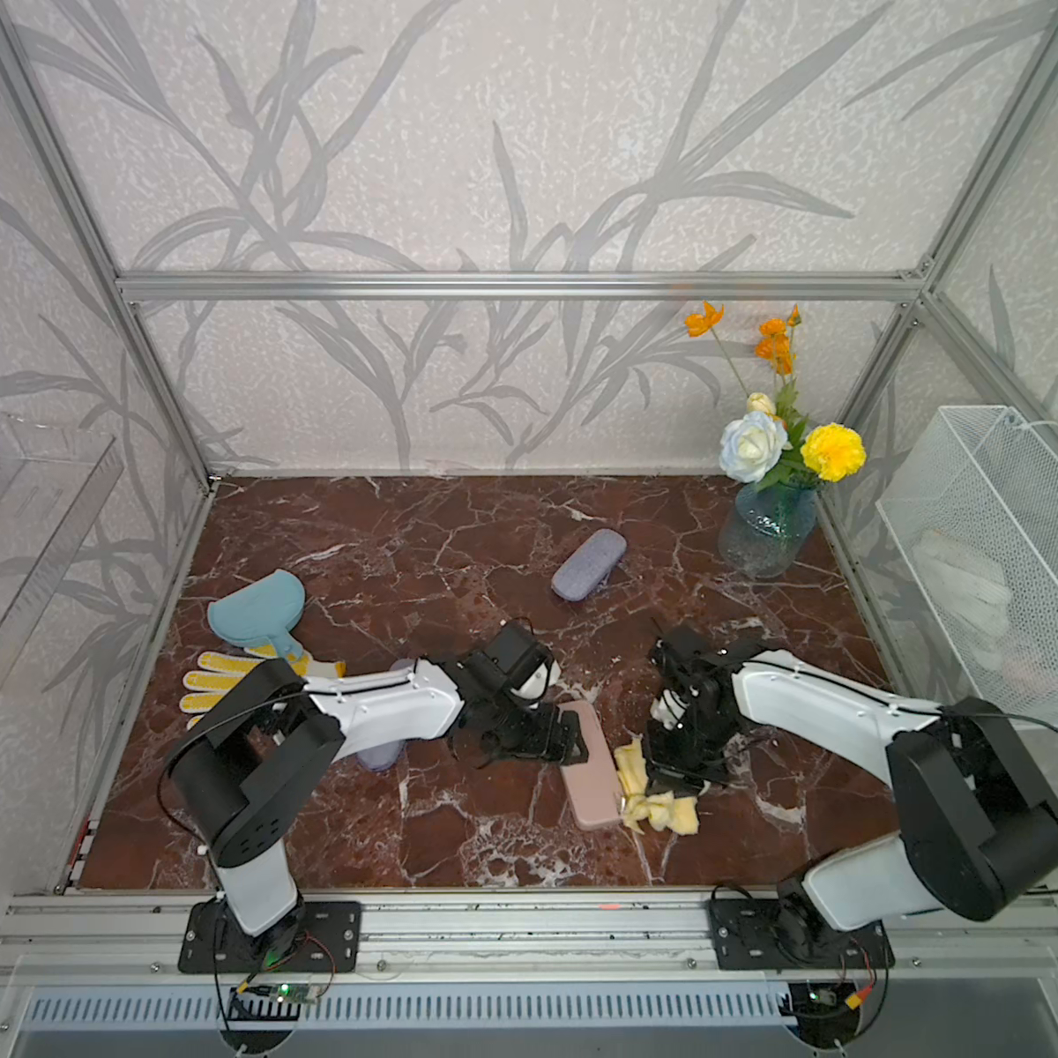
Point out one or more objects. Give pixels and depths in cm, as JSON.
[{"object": "artificial flower bouquet", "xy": [797, 460], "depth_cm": 86.2}, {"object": "glass flower vase", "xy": [765, 526], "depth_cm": 100.9}, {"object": "aluminium front rail", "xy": [406, 941], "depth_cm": 76.8}]
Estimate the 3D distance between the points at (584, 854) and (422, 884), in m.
0.203
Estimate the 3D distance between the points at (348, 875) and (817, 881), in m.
0.527
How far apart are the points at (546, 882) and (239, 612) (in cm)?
60.3
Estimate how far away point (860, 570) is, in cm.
115.1
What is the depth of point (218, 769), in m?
0.479
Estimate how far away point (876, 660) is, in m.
0.995
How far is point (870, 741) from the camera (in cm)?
49.9
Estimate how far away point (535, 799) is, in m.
0.856
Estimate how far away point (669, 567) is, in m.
1.100
